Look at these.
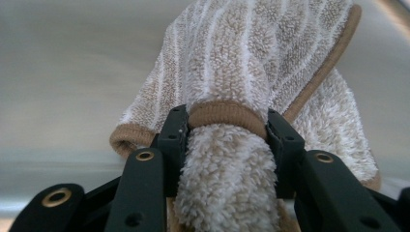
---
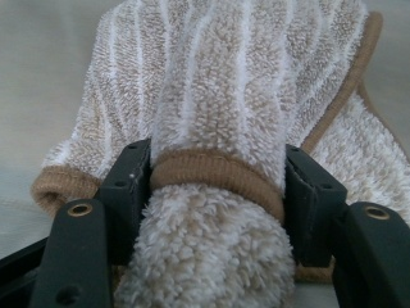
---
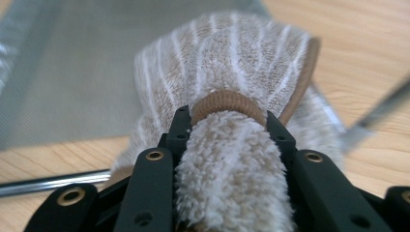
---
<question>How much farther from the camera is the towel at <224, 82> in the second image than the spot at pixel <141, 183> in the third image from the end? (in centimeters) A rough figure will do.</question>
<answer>3 cm.</answer>
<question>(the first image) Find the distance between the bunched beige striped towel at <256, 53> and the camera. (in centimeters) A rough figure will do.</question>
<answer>10 cm.</answer>
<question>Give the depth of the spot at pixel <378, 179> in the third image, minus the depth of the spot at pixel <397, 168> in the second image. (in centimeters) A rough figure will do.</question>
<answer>3 cm.</answer>
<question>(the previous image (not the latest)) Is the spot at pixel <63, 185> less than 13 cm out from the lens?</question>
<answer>Yep.</answer>
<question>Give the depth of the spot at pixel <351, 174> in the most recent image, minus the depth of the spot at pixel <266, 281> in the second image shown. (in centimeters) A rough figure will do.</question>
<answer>8 cm.</answer>
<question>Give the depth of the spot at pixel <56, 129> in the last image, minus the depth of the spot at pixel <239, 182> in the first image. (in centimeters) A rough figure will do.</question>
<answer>8 cm.</answer>
